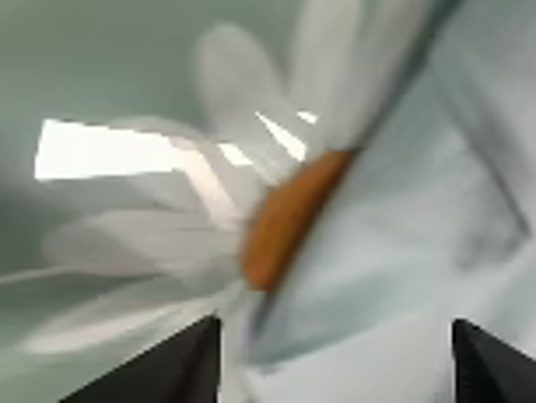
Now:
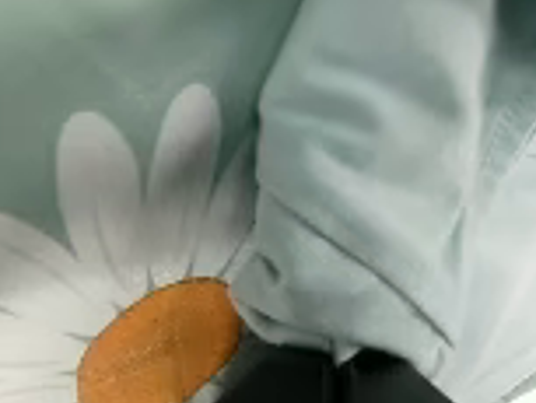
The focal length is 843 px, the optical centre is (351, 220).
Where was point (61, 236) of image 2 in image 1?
[286, 69]
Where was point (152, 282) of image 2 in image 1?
[337, 136]
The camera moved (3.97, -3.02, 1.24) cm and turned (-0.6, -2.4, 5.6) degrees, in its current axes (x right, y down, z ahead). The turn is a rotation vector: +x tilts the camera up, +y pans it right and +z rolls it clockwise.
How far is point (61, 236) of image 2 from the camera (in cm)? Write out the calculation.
In image 1: (286, 69)
Lens distortion: small
Corrected for the turn = (286, 69) rotated by (0.6, 2.4, -5.6) degrees = (306, 66)
Shift in x = 306 - 61 = 245 px
Pixels from centre = 306 - 351 = -45 px
Depth = (focal length * move right - pixels from centre * move ahead) / shift = (843 * 3.97 - (-45) * 1.24) / 245 = (3346.71 - (-55.8)) / 245 = 3402.51 / 245 = 13.9 cm
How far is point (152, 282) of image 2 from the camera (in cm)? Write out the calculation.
In image 1: (337, 136)
Lens distortion: small
Corrected for the turn = (337, 136) rotated by (0.6, 2.4, -5.6) degrees = (364, 127)
Shift in x = 364 - 152 = 212 px
Pixels from centre = 364 - 351 = 13 px
Depth = (focal length * move right - pixels from centre * move ahead) / shift = (843 * 3.97 - 13 * 1.24) / 212 = (3346.71 - 16.12) / 212 = 3330.59 / 212 = 15.7 cm
